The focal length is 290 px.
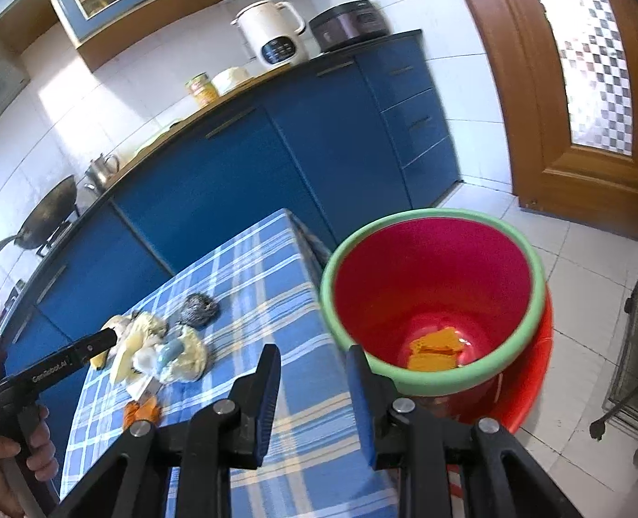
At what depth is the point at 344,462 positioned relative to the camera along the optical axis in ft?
0.528

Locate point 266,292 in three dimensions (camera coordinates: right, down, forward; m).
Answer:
(-0.065, 0.042, 0.348)

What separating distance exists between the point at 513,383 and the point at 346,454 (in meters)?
0.194

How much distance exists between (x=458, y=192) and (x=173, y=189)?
120.7 cm

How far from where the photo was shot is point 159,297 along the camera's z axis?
505 mm

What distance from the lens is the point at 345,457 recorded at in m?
0.164

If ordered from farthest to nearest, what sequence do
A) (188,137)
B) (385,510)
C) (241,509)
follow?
(188,137)
(241,509)
(385,510)

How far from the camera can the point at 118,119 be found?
0.840 meters

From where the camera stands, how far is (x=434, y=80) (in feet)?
3.224

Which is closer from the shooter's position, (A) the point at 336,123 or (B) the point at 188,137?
(B) the point at 188,137

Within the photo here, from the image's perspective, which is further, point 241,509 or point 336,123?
point 336,123

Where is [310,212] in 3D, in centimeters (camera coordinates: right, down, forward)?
(-2.7, -14.7, 87.9)

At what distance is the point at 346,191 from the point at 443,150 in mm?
583

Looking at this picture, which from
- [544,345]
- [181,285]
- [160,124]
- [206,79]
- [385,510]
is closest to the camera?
[385,510]

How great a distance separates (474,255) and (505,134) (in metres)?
0.944

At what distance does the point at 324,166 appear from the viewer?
0.854 meters

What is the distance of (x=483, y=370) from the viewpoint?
19.3cm

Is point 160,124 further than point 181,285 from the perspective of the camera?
Yes

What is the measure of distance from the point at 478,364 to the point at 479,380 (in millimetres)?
16

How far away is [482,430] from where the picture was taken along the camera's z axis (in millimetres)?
60

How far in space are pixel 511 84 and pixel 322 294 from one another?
3.122 feet

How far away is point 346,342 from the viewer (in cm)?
25.7

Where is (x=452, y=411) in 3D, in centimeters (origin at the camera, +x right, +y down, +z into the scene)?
(20.3, 22.6, 34.8)
